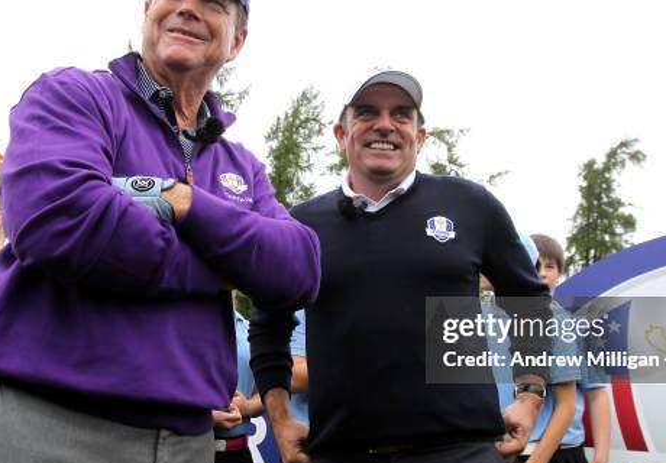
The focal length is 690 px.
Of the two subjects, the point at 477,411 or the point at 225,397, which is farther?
the point at 477,411

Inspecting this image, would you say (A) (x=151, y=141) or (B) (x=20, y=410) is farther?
(A) (x=151, y=141)

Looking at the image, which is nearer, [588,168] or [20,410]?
[20,410]

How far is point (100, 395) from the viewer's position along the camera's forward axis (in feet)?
4.73

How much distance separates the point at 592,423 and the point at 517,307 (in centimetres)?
196

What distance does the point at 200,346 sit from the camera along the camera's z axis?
1.63 m

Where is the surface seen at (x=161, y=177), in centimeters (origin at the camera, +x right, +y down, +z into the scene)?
(-43, -14, 172)

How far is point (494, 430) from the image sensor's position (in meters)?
2.39

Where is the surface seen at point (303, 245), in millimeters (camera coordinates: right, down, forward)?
(-81, 38, 1872)

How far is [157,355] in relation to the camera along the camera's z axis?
152 cm

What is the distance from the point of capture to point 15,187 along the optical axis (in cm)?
147

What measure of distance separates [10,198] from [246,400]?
9.69ft

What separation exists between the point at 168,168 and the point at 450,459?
4.33 ft

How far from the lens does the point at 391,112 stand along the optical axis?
2731mm

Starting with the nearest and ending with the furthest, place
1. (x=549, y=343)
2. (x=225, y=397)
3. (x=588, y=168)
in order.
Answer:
(x=225, y=397)
(x=549, y=343)
(x=588, y=168)

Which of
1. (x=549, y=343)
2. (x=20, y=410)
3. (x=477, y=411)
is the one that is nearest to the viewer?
(x=20, y=410)

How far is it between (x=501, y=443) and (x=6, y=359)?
180 cm

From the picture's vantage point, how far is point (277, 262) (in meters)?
1.76

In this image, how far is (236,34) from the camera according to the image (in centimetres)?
213

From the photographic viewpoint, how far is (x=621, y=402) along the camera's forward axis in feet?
14.4

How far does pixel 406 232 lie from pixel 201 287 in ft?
3.52

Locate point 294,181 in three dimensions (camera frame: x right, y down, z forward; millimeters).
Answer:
(-1346, -1757, 24171)

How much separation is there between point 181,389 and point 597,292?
3.80m
